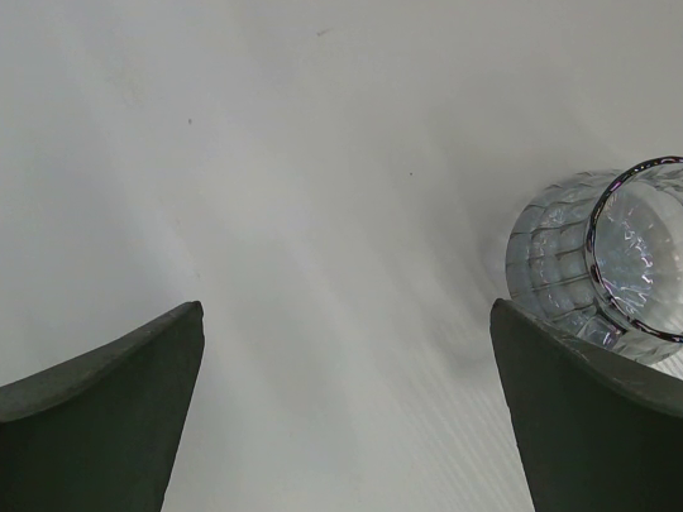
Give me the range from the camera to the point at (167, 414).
12.2 cm.

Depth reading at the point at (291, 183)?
31.3 cm.

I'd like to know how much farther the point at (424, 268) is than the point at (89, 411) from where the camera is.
21.0 cm.

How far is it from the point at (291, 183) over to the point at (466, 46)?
14.2 cm.

